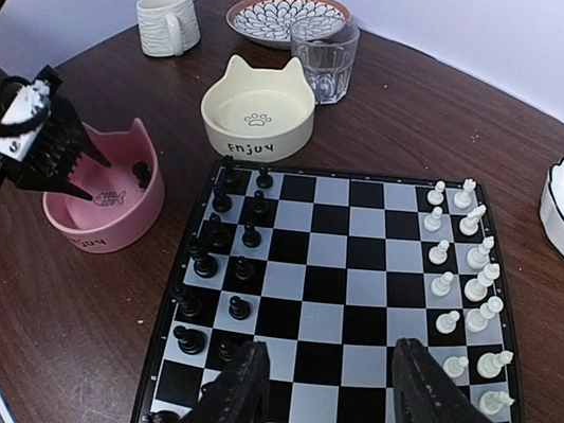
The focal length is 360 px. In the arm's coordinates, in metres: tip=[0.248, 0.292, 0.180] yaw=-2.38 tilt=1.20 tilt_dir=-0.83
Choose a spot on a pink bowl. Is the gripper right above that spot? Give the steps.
Pink bowl: at (116, 192)
Spot straight below the gripper: (321, 412)
Error right in the image ~ -0.209 m
Error up in the image ~ 0.184 m
Image right, in the arm's axes = (cos(yaw), sin(yaw)) = (cos(-2.38), sin(-2.38)) = (-0.724, -0.690)
Image up, in the arm's axes = (-sin(yaw), cos(yaw)) = (0.690, -0.724)
Move = error right * image right + error up * image up = -0.209 * (-0.724, -0.690) + 0.184 * (0.690, -0.724) = (0.278, 0.011) m
Goal = tip + move = (0.248, 0.292) + (0.278, 0.011) = (0.526, 0.303) m
Distance to move = sqrt(0.278**2 + 0.011**2) = 0.278 m
Lined up (within 0.02 m)? 0.278 >= 0.02, so no
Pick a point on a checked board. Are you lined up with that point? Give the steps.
Checked board: at (338, 289)
Spot straight below the gripper: (321, 412)
Error right in the image ~ 0.013 m
Error up in the image ~ 0.094 m
Image right, in the arm's axes = (cos(yaw), sin(yaw)) = (cos(-2.38), sin(-2.38)) = (-0.724, -0.690)
Image up, in the arm's axes = (-sin(yaw), cos(yaw)) = (0.690, -0.724)
Move = error right * image right + error up * image up = 0.013 * (-0.724, -0.690) + 0.094 * (0.690, -0.724) = (0.055, -0.077) m
Goal = tip + move = (0.248, 0.292) + (0.055, -0.077) = (0.303, 0.215) m
Distance to move = sqrt(0.055**2 + (-0.077)**2) = 0.095 m
Lined up (within 0.02 m)? 0.095 >= 0.02, so no
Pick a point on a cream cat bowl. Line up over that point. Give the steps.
Cream cat bowl: at (258, 109)
Spot straight below the gripper: (321, 412)
Error right in the image ~ -0.076 m
Error up in the image ~ 0.319 m
Image right, in the arm's axes = (cos(yaw), sin(yaw)) = (cos(-2.38), sin(-2.38)) = (-0.724, -0.690)
Image up, in the arm's axes = (-sin(yaw), cos(yaw)) = (0.690, -0.724)
Move = error right * image right + error up * image up = -0.076 * (-0.724, -0.690) + 0.319 * (0.690, -0.724) = (0.275, -0.179) m
Goal = tip + move = (0.248, 0.292) + (0.275, -0.179) = (0.523, 0.113) m
Distance to move = sqrt(0.275**2 + (-0.179)**2) = 0.328 m
Lined up before the move (within 0.02 m)? 0.328 >= 0.02, so no
